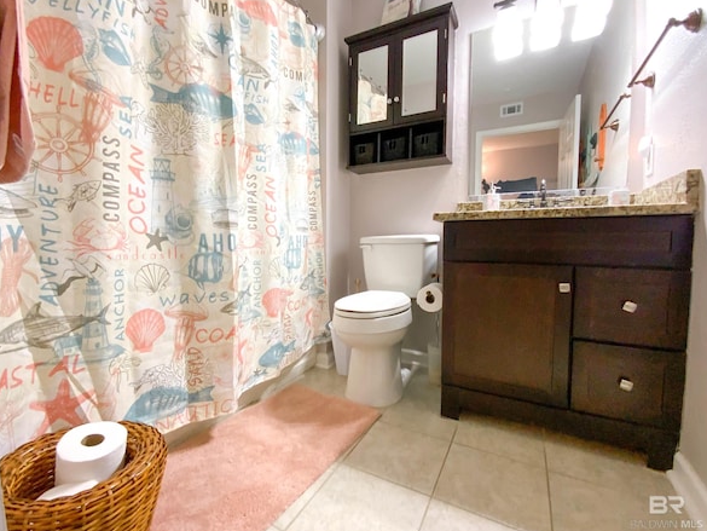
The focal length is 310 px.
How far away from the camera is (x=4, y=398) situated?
680 millimetres

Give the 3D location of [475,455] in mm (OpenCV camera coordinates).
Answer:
(423, 660, 1114)

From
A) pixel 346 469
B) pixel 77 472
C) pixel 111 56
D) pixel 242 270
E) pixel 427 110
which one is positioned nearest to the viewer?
pixel 77 472

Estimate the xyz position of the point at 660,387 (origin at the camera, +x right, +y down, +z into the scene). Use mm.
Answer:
(949, 377, 1005)

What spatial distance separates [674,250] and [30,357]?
1.78 metres

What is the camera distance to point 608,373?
1.07 m

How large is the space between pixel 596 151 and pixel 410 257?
99 cm

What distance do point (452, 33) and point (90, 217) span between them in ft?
6.03

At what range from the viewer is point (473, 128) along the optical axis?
169 cm

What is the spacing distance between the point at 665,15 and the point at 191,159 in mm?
1770

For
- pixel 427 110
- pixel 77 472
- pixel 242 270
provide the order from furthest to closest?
pixel 427 110 > pixel 242 270 > pixel 77 472

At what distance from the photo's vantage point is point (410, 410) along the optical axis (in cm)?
140

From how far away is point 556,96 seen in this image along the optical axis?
1.56m

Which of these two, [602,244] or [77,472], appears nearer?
[77,472]

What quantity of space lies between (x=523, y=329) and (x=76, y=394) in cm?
140

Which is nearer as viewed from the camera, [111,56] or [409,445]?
[111,56]

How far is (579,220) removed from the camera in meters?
1.07

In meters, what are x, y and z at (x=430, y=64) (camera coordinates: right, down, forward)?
(0.40, -1.05, 1.62)

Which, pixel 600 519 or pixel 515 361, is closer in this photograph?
pixel 600 519

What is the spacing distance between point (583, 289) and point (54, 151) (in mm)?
1605

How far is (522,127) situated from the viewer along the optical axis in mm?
1613

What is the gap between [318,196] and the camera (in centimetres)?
167

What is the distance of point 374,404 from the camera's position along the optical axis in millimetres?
1425
